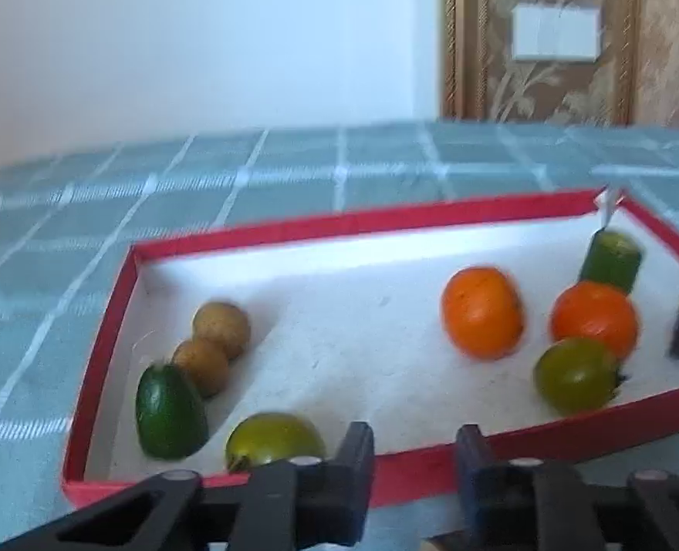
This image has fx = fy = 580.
Query: How far is the spot at (653, 233) from where the picture was taken, in meters? Tell me briefly.
Result: Around 0.323 metres.
Query: Can you tell me whether the spot at (190, 538) or the spot at (612, 463) is closer to the camera? Answer in a sentence.
Result: The spot at (190, 538) is closer to the camera.
Query: How far away from the viewer does the spot at (532, 30) sit, in meters? Tell me briefly.
Result: Approximately 0.838 metres.
Query: Depth-wise, the spot at (53, 55) or the spot at (400, 170): which comes first? Tell me briefly.
Result: The spot at (400, 170), by the look of it.
Query: Give an estimate of the distance between the spot at (190, 538) and the spot at (53, 55). In meters, please. Tell me briefly.
Result: Estimated: 0.871 metres.
Query: How far is the spot at (400, 170) from the spot at (532, 30), in meters? Tell me briefly.
Result: Roughly 0.511 metres.
Query: How far is the spot at (431, 317) from me, looking through this camera, in meters? Tell me briefly.
Result: Close to 0.300 metres.
